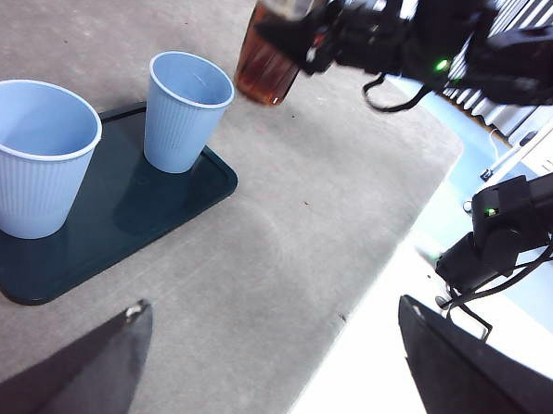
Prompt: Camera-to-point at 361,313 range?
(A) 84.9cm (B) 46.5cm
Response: (B) 46.5cm

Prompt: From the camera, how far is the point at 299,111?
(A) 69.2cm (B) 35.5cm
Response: (A) 69.2cm

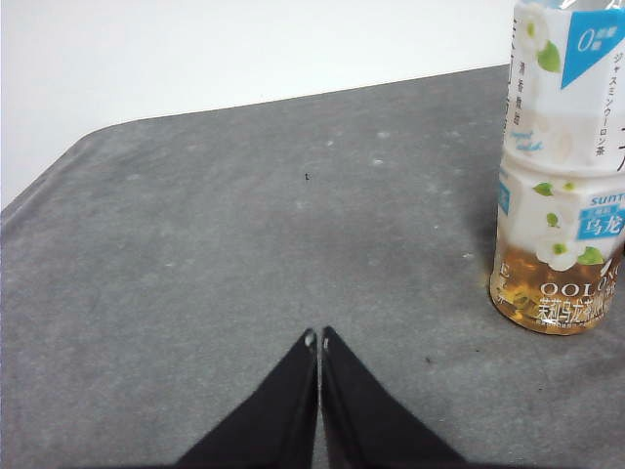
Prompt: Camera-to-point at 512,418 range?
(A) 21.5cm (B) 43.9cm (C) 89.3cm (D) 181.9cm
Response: (A) 21.5cm

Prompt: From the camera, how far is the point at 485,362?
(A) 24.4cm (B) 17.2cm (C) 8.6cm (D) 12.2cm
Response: (A) 24.4cm

